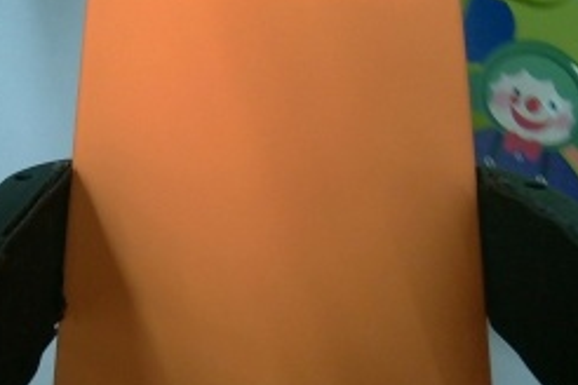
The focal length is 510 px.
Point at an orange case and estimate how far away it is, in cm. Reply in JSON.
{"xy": [276, 311], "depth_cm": 7.8}
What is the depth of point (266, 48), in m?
0.087
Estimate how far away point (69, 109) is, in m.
0.181
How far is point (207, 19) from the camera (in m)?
0.089
